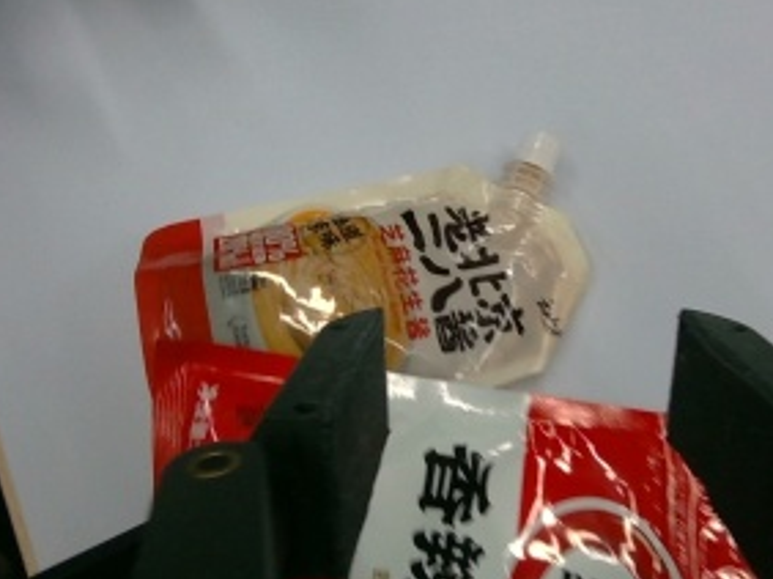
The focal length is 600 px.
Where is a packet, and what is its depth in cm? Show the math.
Pixel: (442, 248)
Edge pixels: (144, 350), (579, 247)
Size in the image = √((579 - 144)² + (350 - 247)²) = 447 px
Actual size ≈ 16.0 cm
Distance = focal length × actual size / size in the image = 600 × 16.0 / 447 = 21.5 cm
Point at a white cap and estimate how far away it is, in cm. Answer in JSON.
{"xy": [541, 146], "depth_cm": 24.3}
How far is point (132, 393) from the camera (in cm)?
20.3
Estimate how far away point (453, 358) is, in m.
0.215
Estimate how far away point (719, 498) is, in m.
0.086
